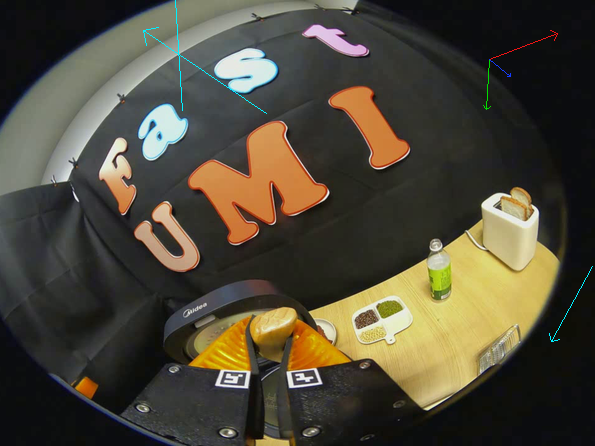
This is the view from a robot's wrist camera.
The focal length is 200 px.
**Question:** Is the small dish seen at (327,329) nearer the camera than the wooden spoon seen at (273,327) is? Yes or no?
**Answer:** No.

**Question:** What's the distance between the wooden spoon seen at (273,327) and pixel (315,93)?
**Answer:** Close to 25.6in.

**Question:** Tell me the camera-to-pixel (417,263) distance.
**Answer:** Approximately 24.8in.

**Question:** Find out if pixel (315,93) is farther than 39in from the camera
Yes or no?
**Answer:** No.

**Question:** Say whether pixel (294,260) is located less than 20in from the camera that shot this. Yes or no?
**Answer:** No.

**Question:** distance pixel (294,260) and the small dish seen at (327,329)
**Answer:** It's about 11.1in.

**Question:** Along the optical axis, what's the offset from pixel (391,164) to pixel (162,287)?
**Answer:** Pixel (162,287) is 8.6in farther back.

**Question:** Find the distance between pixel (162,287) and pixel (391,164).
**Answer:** They're about 44.2in apart.

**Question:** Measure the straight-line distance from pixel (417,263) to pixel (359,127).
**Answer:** approx 22.1in

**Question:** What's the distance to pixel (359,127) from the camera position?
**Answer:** Roughly 20.2in from the viewpoint.

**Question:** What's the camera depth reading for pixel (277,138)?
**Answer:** Its depth is about 21.2in.

